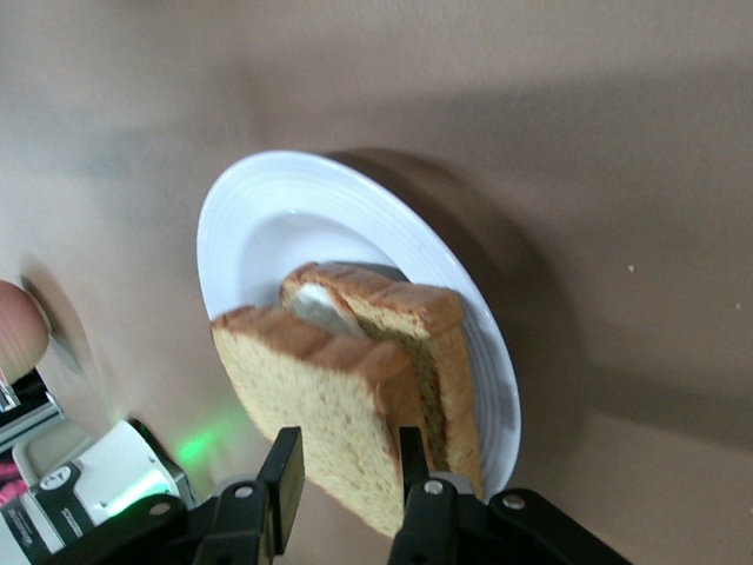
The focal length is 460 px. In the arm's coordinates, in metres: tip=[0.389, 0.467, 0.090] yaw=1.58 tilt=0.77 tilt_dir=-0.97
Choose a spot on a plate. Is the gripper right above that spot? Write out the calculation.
Plate: pixel (260, 224)
Going straight down, the gripper lands at: (369, 430)
Error right in the image ≈ -0.110 m
Error up in the image ≈ 0.042 m
Image right, in the arm's axes = (cos(yaw), sin(yaw)) = (cos(1.58), sin(1.58)) = (-0.009, 1.000)
Image up, in the arm's axes = (-sin(yaw), cos(yaw)) = (-1.000, -0.009)
Move = error right × image right + error up × image up = -0.110 × (-0.009, 1.000) + 0.042 × (-1.000, -0.009) = (-0.041, -0.110) m
New position = tip + move = (0.389, 0.467) + (-0.041, -0.110) = (0.348, 0.357) m
Distance to move = √((-0.041)² + (-0.110)²) = 0.117 m
Lined up (within 0.02 m)? 0.117 ≥ 0.02, so no
